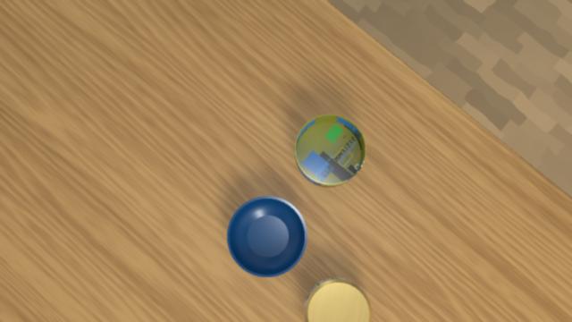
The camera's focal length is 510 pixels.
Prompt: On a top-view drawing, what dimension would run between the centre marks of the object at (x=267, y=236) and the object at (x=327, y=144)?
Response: 0.138 meters

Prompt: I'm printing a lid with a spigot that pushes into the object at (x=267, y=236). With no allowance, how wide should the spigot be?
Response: 0.097 meters

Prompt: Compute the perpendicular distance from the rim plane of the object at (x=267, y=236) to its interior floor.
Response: 0.026 meters

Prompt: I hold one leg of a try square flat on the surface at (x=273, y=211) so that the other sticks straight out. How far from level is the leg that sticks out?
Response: 61°

